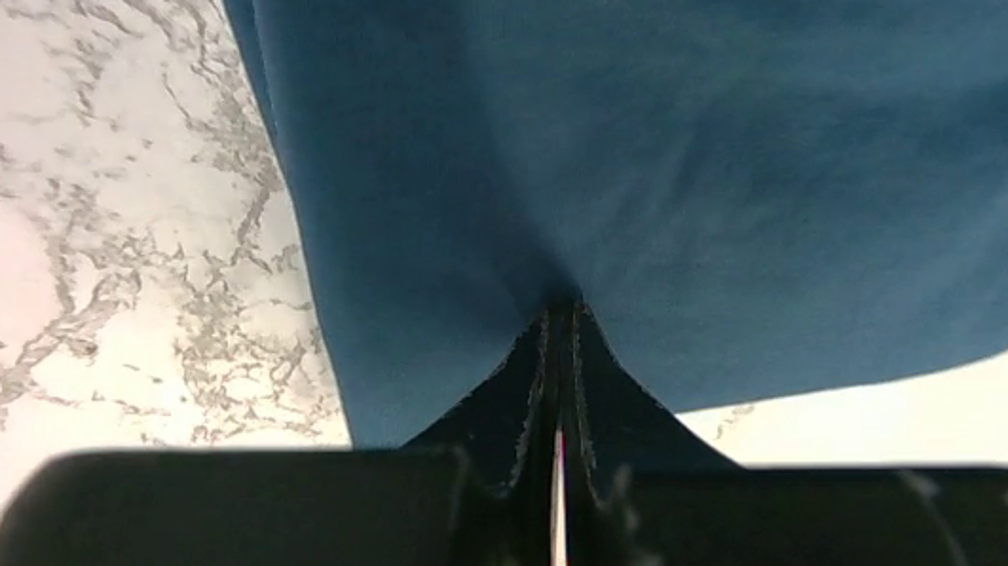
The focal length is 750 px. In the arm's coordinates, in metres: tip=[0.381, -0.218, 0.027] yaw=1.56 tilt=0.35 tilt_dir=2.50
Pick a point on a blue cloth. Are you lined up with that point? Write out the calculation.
Blue cloth: pixel (771, 63)
Going straight down, the gripper lands at: (552, 294)
Gap right in the picture ≈ 0.040 m
Gap up in the picture ≈ 0.048 m
Picture right, in the arm's axes = (cos(yaw), sin(yaw)) = (cos(1.56), sin(1.56)) = (0.011, 1.000)
Picture up, in the arm's axes = (-sin(yaw), cos(yaw)) = (-1.000, 0.011)
Move = gap right · picture right + gap up · picture up = 0.040 · (0.011, 1.000) + 0.048 · (-1.000, 0.011) = (-0.048, 0.041) m
Target = tip + move = (0.381, -0.218) + (-0.048, 0.041) = (0.333, -0.177) m
Length of the move = √((-0.048)² + 0.041²) = 0.063 m
Lined up (within 0.02 m)? 0.063 ≥ 0.02, so no
